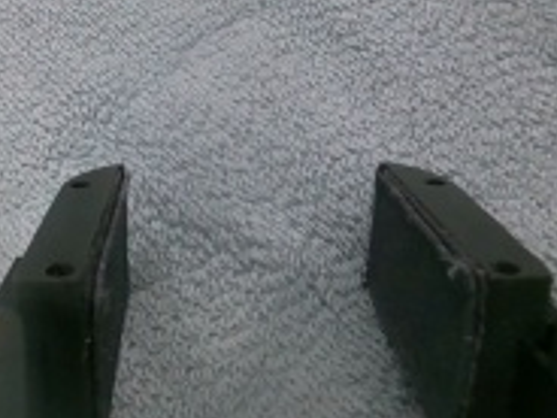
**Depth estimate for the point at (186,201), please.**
Estimated at 5.7 in.

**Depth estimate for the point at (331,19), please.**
Estimated at 6.5 in.

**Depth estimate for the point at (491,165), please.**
Estimated at 5.2 in.

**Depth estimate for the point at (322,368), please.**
Estimated at 4.3 in.

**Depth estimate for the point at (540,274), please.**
Estimated at 3.0 in.

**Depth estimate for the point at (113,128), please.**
Estimated at 6.2 in.

